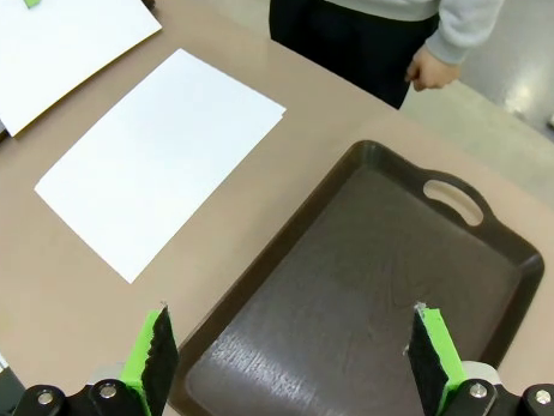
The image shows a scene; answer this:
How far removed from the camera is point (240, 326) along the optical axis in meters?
0.44

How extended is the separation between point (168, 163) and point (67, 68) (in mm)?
226

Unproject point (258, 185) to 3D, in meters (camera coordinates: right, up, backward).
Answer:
(-0.021, 0.025, -0.489)

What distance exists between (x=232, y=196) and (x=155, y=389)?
0.38 metres

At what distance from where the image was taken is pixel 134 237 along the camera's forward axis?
0.46 m

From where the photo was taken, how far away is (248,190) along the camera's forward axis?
0.49 m

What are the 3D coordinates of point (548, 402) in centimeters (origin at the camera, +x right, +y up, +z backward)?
(6.7, -4.9, -8.6)

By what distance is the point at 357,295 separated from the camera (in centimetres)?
43.7

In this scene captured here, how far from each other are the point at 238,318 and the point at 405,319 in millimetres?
171

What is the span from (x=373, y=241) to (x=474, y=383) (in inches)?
14.42

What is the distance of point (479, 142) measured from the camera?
1.45 m

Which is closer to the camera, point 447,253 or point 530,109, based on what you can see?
point 447,253

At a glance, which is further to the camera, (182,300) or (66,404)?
(182,300)

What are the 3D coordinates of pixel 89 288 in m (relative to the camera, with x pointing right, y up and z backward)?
(-0.200, -0.087, -0.434)

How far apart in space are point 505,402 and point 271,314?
13.87 inches

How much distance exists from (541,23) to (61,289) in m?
2.21

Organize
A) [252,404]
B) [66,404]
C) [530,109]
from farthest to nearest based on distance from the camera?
[530,109], [252,404], [66,404]

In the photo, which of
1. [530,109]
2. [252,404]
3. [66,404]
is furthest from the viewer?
[530,109]

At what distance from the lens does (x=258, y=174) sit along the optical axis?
496 mm

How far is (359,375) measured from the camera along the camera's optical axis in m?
0.41

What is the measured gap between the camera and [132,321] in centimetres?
41.8

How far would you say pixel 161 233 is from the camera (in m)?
0.46
